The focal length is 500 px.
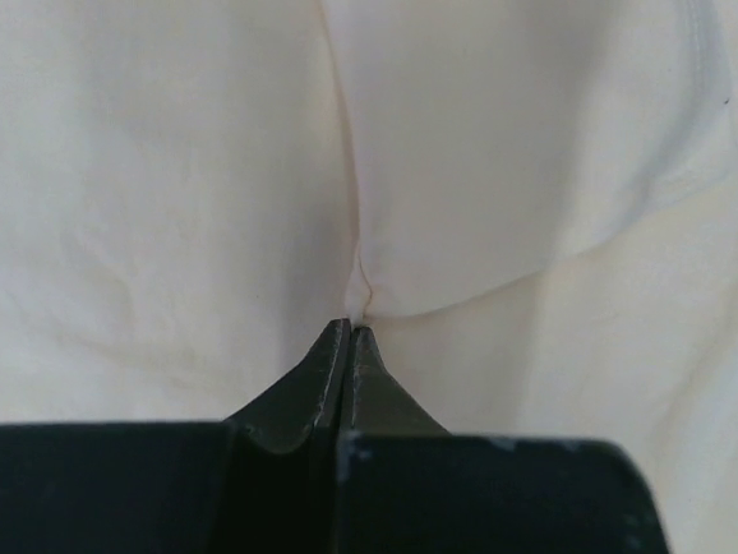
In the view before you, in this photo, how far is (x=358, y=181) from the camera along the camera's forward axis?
14.8 cm

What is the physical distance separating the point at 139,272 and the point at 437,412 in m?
0.107

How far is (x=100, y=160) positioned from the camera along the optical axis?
14.8 centimetres

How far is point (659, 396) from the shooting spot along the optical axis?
166 millimetres

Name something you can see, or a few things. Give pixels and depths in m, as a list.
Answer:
- yellow fabric (153, 158): 0.148 m

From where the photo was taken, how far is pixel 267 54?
0.140 meters

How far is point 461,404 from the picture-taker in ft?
0.547

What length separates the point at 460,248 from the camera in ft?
0.501

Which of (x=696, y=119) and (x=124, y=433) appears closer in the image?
(x=124, y=433)

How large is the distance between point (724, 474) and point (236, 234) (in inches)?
7.40

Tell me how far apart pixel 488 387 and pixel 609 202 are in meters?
0.070

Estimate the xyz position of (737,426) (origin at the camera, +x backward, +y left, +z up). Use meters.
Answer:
(-0.169, -0.127, -0.052)

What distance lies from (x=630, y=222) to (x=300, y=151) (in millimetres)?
101

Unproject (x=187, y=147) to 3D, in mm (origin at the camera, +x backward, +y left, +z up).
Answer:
(-147, 54, 38)

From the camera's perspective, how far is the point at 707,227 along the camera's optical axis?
5.86 inches

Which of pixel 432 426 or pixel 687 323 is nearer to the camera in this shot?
pixel 432 426

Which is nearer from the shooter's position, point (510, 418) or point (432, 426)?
point (432, 426)

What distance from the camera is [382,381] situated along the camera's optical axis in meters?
0.097
